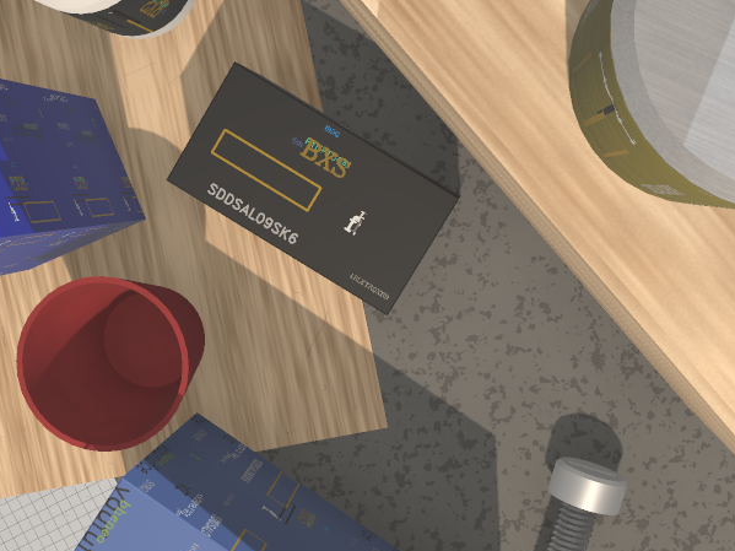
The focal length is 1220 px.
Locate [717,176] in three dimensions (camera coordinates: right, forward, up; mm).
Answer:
(68, 240, 19)

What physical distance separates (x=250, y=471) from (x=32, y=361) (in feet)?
0.420

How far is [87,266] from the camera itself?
2.214 feet

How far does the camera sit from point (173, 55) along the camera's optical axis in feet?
2.171

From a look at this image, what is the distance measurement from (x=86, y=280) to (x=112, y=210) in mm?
51

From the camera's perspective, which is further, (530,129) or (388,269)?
(388,269)

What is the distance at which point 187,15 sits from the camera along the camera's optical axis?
659mm

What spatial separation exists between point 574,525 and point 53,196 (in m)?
0.313

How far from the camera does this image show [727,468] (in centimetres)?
65.5

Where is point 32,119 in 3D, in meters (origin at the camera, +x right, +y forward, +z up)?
(-0.152, 0.550, 0.071)

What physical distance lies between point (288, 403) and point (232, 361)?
0.127ft

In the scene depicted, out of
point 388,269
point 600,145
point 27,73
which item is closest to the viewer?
point 600,145

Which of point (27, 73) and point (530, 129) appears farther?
point (27, 73)

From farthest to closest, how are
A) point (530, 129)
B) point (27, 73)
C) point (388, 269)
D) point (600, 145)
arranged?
1. point (27, 73)
2. point (388, 269)
3. point (530, 129)
4. point (600, 145)

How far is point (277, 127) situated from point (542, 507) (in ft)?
0.830

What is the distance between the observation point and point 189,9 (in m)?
0.656

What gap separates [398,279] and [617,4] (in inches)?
13.96

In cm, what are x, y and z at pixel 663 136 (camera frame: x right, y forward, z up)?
(5.8, 24.1, 2.7)

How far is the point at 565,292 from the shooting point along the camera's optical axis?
0.655 meters

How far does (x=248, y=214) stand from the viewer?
0.593 m

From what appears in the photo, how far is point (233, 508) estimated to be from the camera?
0.576 meters

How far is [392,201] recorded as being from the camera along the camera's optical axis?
587mm
